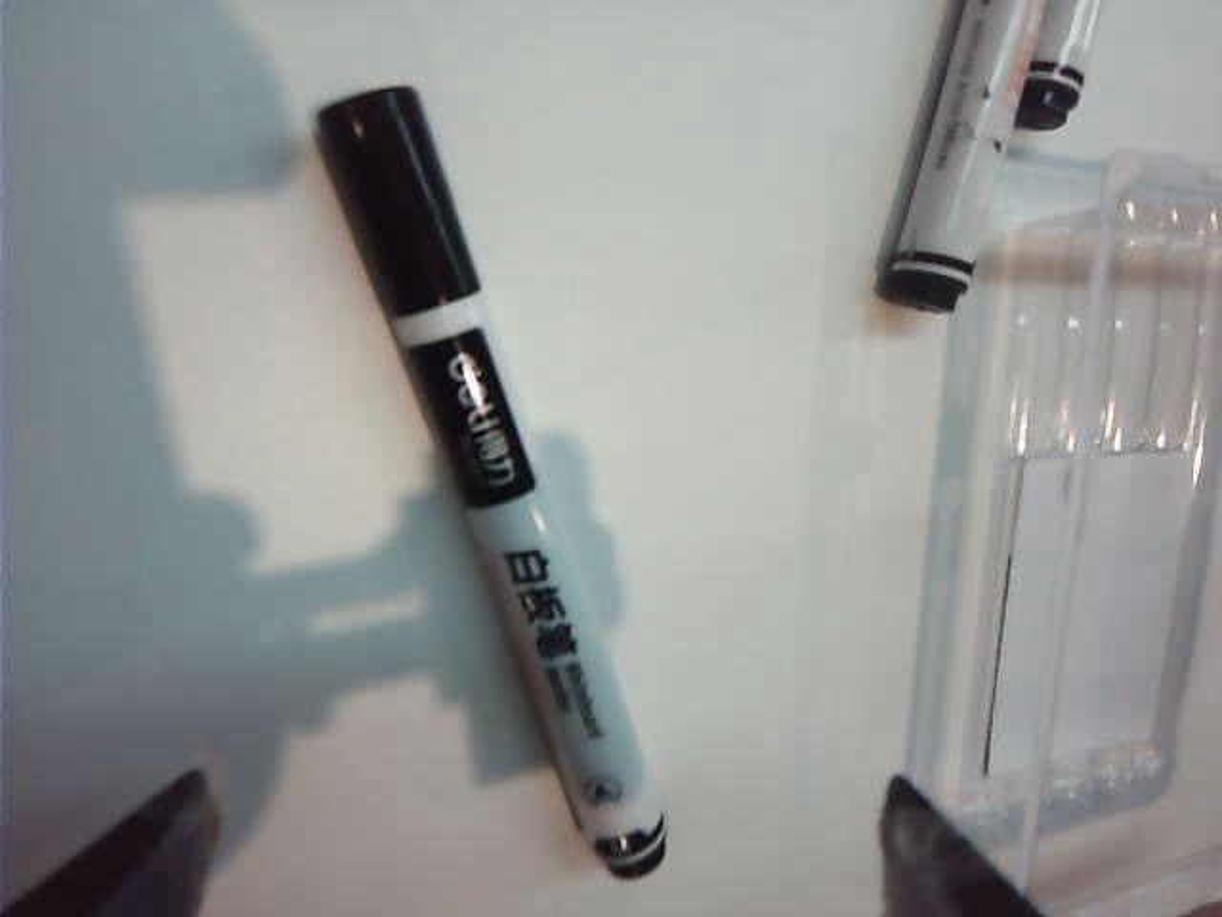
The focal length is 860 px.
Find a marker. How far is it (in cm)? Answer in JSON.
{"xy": [375, 142], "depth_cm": 12.9}
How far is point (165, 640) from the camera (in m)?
0.139
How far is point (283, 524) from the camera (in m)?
0.143
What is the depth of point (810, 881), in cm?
20.5
